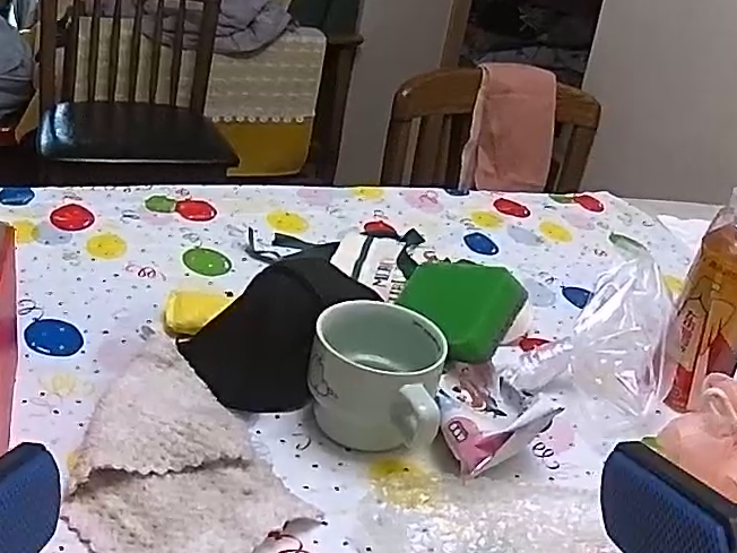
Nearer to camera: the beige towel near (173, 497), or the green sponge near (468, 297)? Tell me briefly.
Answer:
The beige towel, it seems.
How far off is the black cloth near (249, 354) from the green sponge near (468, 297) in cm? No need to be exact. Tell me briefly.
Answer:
roughly 16 centimetres
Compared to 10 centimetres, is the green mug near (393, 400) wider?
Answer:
no
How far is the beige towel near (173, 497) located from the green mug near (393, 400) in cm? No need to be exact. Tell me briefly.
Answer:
About 15 centimetres.
